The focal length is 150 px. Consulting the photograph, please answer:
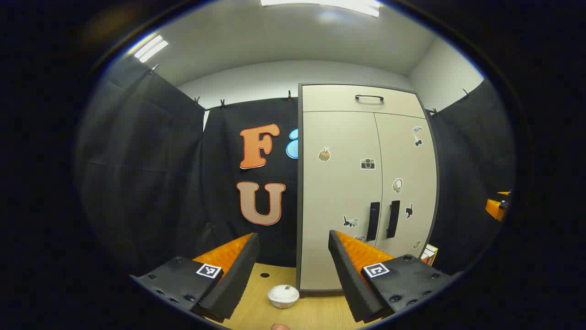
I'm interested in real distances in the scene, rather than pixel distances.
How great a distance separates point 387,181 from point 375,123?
0.235 meters

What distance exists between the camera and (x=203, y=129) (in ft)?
3.368

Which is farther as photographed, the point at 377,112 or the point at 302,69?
the point at 302,69

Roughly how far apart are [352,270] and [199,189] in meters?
1.082

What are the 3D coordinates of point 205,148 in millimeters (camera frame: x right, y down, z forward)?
(-675, -159, 989)

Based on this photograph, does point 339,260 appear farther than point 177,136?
No

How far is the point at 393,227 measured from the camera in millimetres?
343

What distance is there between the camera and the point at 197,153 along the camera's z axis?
0.928 m

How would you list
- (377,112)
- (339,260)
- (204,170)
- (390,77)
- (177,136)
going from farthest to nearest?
(390,77)
(204,170)
(177,136)
(377,112)
(339,260)

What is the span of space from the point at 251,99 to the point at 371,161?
1162 millimetres

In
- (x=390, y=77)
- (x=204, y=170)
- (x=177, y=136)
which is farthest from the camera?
(x=390, y=77)

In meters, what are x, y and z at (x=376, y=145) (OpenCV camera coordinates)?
(0.283, -0.083, 0.434)

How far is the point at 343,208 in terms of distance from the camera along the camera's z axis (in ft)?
1.398

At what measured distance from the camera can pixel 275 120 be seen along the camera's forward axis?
3.386 feet

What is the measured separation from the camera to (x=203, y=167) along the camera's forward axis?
94.7 cm

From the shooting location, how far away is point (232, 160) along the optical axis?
1029 millimetres

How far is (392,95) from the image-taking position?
44.9cm

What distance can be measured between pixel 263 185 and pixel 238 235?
1.642ft

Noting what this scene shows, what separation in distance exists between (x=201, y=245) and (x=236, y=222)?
0.346 m

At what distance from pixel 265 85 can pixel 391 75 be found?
2029mm

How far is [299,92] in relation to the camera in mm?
525

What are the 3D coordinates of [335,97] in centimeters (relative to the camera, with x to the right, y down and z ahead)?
(16.7, -30.2, 49.1)

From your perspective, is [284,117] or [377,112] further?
[284,117]
